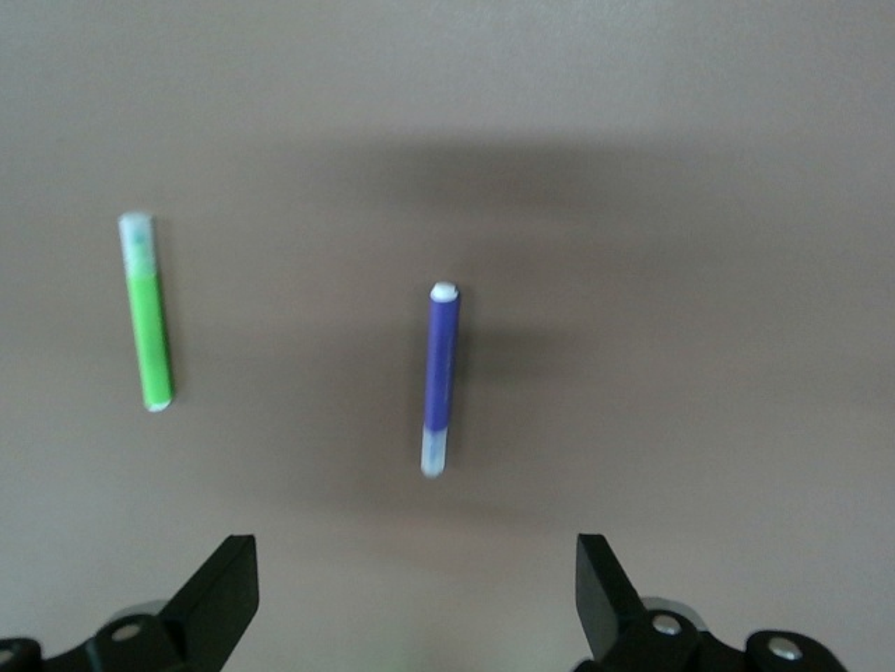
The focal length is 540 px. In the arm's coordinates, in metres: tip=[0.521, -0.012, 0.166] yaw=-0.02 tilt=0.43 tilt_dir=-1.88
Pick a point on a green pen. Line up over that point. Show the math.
Green pen: pixel (147, 312)
Going straight down, the gripper lands at: (470, 307)
Gap right in the picture ~ -0.199 m
Gap up in the picture ~ -0.007 m
Picture right, in the arm's axes = (cos(yaw), sin(yaw)) = (cos(-0.02), sin(-0.02)) = (1.000, -0.020)
Picture up, in the arm's axes = (-sin(yaw), cos(yaw)) = (0.020, 1.000)
Move = gap right * picture right + gap up * picture up = -0.199 * (1.000, -0.020) + (-0.007) * (0.020, 1.000) = (-0.199, -0.003) m
New position = tip + move = (0.521, -0.012) + (-0.199, -0.003) = (0.322, -0.015) m
Distance to move = sqrt((-0.199)**2 + (-0.003)**2) = 0.199 m
Lined up to begin with (within 0.02 m)? 0.199 >= 0.02, so no
